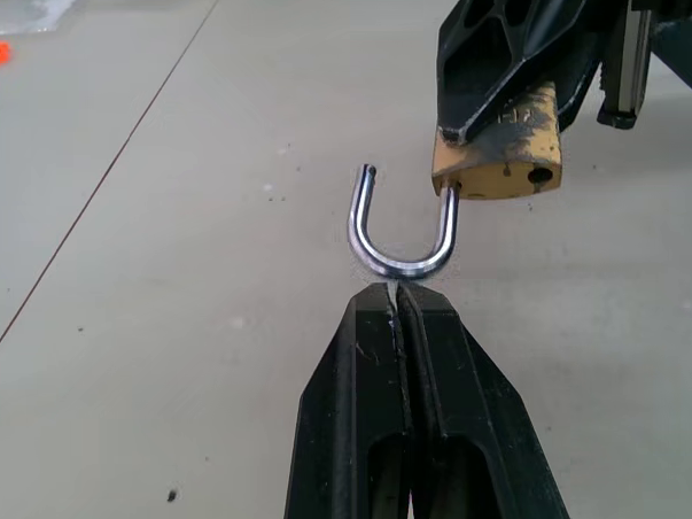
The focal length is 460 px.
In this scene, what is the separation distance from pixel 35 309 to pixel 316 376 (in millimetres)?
191

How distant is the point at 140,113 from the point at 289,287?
20.4 centimetres

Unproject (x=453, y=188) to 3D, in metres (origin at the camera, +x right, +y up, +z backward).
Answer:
(0.022, 0.015, -0.094)

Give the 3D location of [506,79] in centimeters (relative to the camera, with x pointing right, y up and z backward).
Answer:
(3.1, 3.5, -8.7)

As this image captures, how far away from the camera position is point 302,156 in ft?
0.91

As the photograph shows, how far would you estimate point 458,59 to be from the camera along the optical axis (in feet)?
0.31

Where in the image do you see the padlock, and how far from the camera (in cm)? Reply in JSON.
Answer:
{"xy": [499, 157], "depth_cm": 8.7}

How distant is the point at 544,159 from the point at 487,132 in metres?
0.01

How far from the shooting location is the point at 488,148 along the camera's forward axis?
8.8 cm

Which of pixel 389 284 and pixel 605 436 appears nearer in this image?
pixel 389 284

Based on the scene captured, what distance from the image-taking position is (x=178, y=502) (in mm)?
144

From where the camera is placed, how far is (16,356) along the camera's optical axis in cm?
18.6

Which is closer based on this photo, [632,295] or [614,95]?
[614,95]

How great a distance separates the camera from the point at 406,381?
6.8 centimetres

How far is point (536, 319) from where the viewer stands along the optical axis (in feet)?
0.61

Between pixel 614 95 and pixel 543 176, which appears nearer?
pixel 543 176

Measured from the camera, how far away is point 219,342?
18.6cm

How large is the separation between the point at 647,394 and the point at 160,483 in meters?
0.17
